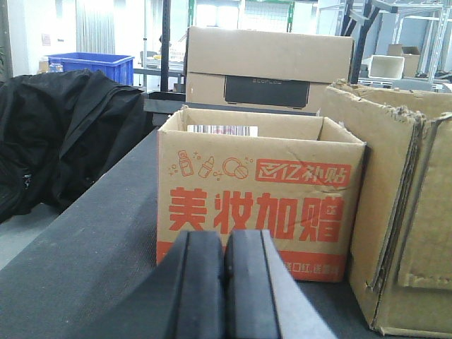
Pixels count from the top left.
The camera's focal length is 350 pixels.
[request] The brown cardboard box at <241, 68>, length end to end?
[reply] 50.1 cm.
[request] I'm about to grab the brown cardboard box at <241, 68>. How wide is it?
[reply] 22.9 cm.
